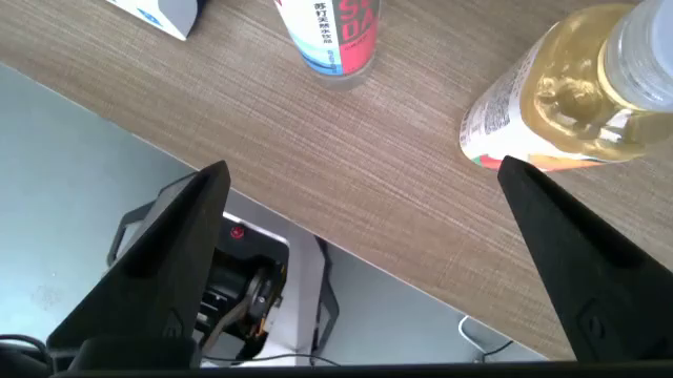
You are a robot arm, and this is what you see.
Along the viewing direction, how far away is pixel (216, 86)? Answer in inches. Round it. 12 inches
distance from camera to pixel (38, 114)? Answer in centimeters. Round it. 115 centimeters
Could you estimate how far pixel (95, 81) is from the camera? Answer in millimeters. 301 millimeters
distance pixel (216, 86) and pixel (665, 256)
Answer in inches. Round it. 16 inches
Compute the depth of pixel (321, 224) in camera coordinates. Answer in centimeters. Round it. 29 centimeters
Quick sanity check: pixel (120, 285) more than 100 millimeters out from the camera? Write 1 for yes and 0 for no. 0
